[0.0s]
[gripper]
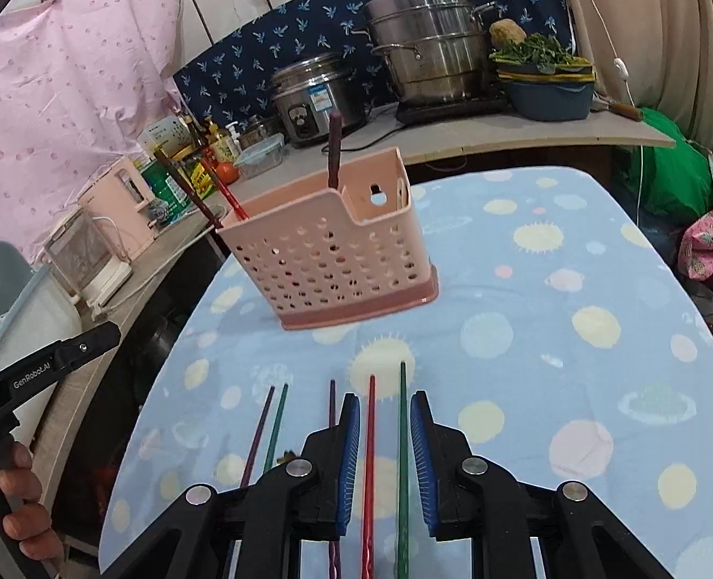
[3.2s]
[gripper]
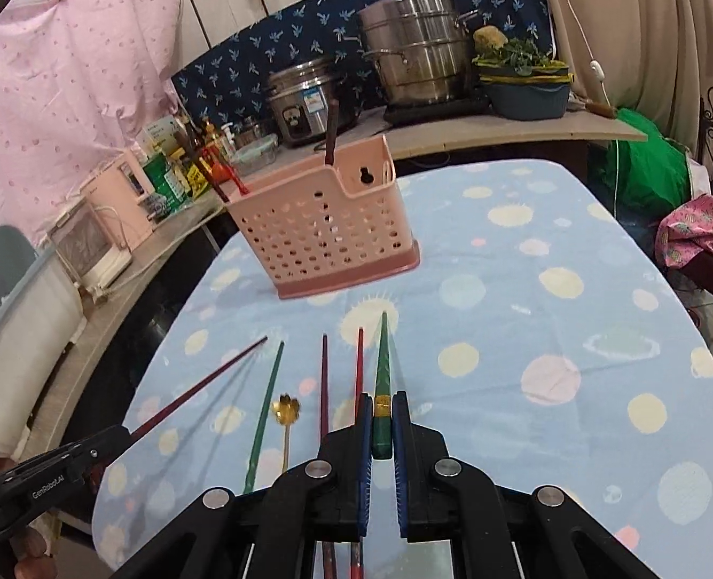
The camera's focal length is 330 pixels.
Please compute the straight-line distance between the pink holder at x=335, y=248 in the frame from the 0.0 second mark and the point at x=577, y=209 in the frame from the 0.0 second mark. 0.322 m
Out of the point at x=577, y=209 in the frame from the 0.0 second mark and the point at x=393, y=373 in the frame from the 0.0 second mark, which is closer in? the point at x=393, y=373 in the frame from the 0.0 second mark
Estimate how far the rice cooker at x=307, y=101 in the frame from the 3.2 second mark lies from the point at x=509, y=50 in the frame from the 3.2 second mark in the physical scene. 0.564 m
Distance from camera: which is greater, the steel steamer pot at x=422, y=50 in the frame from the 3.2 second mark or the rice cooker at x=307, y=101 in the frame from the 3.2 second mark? the rice cooker
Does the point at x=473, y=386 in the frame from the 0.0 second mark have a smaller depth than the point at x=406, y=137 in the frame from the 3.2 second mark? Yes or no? yes
